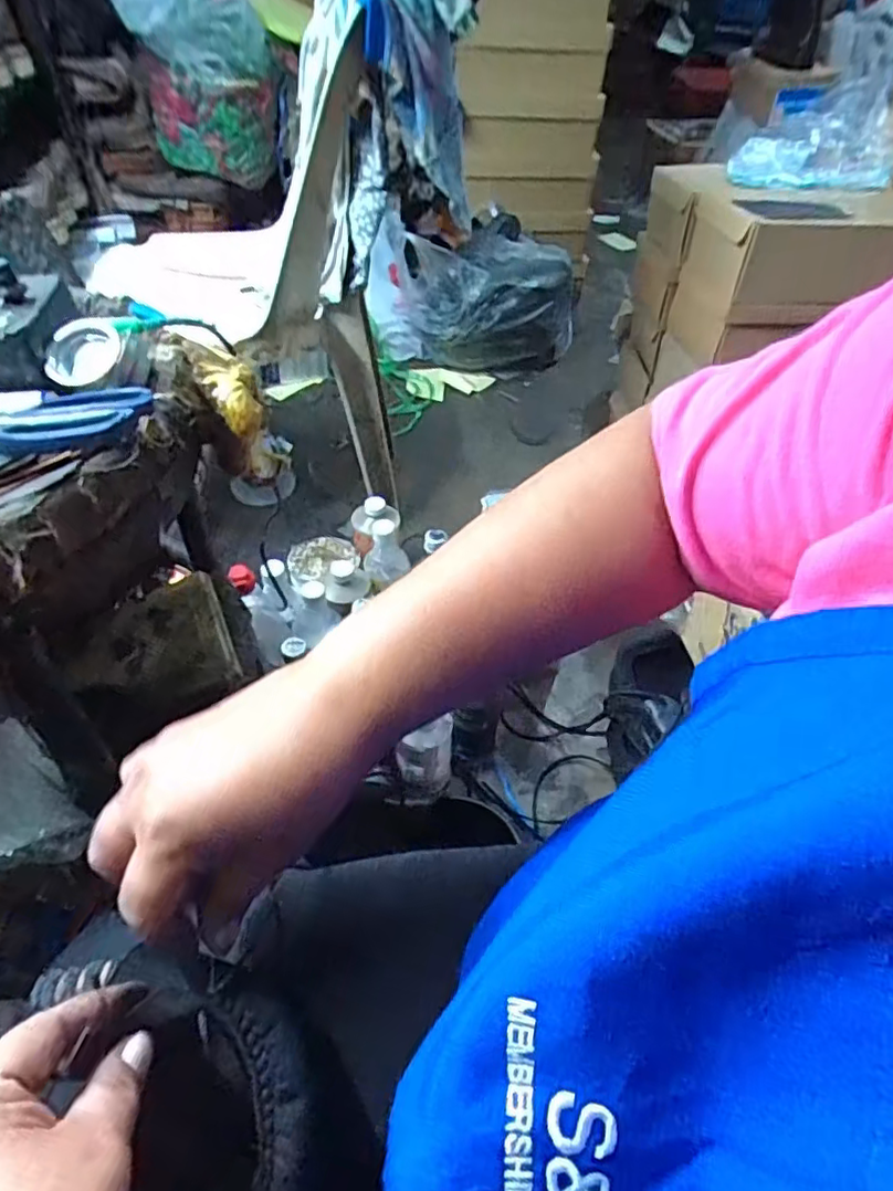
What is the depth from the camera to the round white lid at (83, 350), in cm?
42.0
